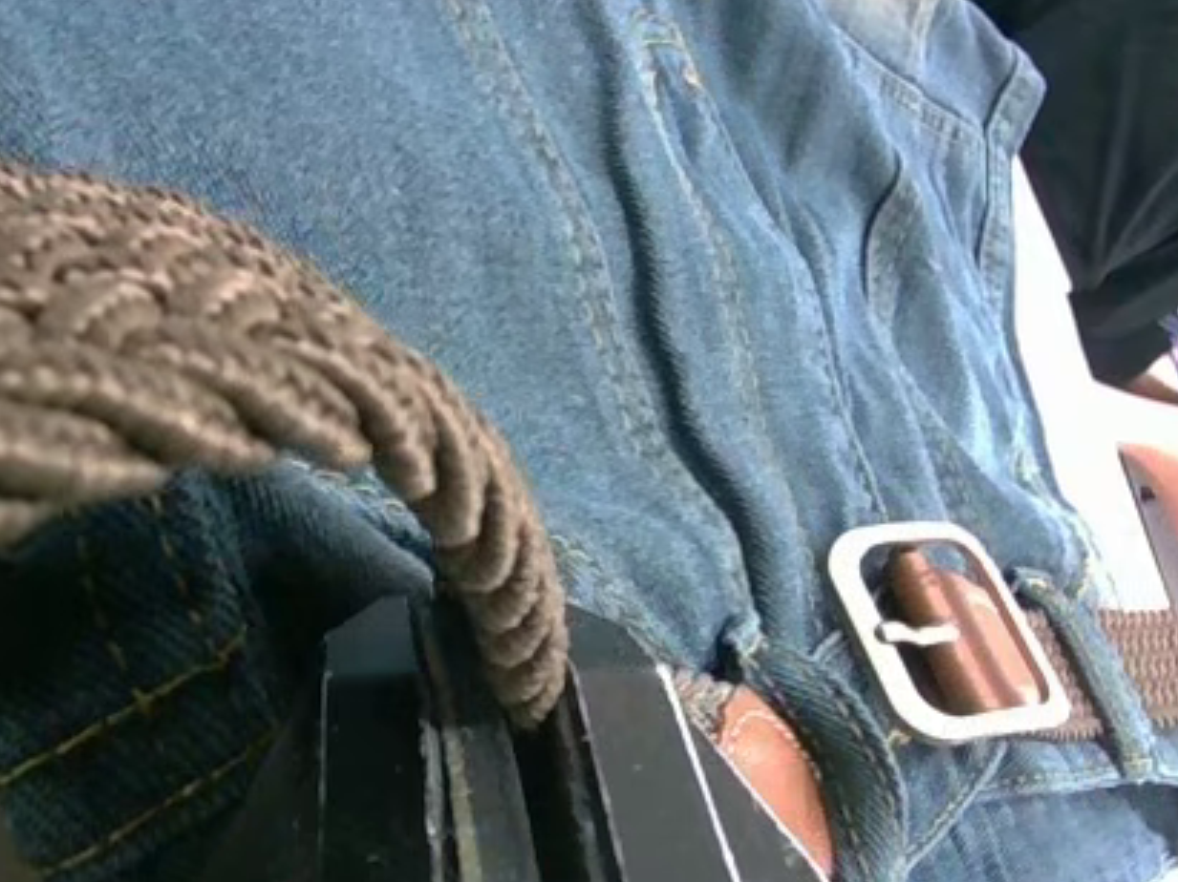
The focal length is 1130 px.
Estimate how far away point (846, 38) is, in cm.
29.1
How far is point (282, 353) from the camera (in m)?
0.061
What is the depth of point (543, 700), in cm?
7.3
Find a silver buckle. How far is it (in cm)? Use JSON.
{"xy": [878, 637], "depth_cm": 17.7}
